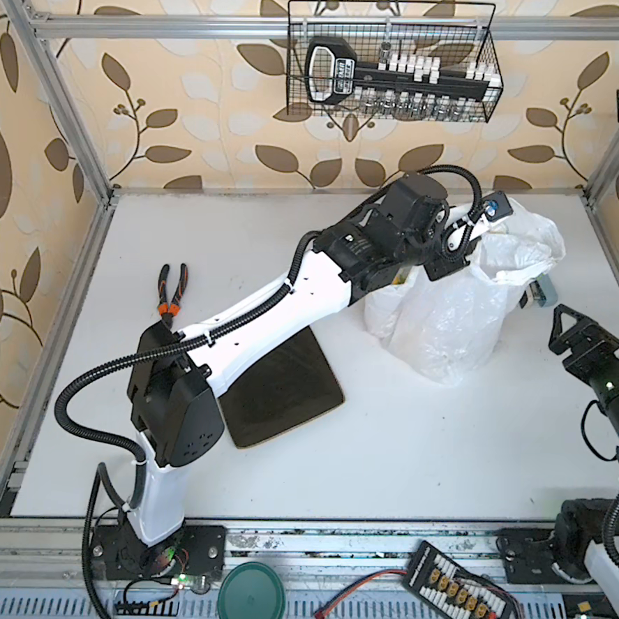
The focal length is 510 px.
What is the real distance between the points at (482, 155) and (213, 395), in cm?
93.5
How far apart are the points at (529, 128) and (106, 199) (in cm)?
100.2
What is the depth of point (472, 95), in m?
0.88
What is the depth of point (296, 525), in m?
0.78
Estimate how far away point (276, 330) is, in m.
0.51
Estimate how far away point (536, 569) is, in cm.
73.6
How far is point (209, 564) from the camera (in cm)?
74.1
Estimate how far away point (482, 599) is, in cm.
70.7
